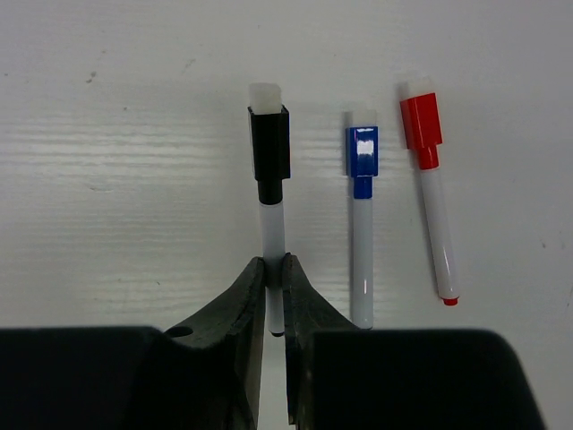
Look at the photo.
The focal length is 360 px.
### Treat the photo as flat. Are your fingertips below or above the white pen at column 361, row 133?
In the photo, the fingertips are below the white pen at column 361, row 133.

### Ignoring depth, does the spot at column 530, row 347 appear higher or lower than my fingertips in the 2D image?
The spot at column 530, row 347 is lower in the 2D image.

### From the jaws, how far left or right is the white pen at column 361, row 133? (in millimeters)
That's 38 mm to the right.

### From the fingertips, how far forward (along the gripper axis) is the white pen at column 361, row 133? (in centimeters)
Roughly 5.0 cm.

